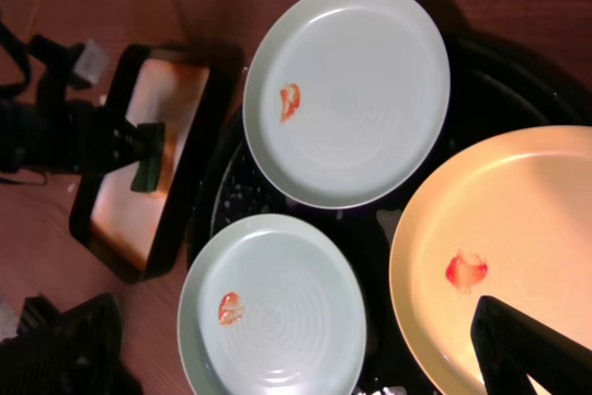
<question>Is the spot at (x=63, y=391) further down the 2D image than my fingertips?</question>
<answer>Yes.</answer>
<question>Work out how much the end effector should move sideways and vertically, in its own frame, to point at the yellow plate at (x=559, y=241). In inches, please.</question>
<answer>It's 6.4in to the right and 1.7in down in the gripper's frame.</answer>
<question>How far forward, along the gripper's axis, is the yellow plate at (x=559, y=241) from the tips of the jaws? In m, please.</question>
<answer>Looks like 0.114m.</answer>
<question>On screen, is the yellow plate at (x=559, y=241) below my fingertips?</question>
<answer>No.</answer>
